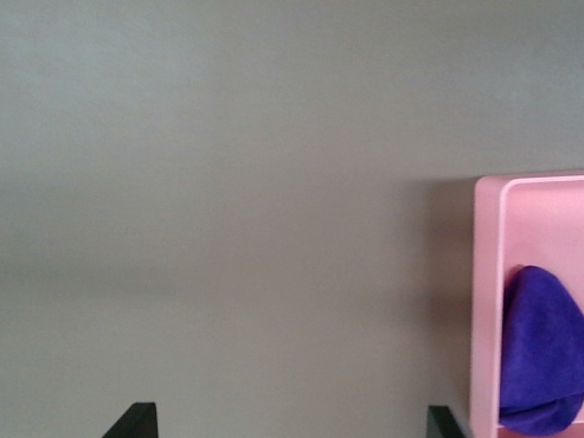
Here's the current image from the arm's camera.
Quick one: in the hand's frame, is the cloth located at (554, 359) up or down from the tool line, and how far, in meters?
0.095 meters down
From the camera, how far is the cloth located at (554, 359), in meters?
0.486 meters
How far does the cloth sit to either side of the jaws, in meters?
0.256 meters right
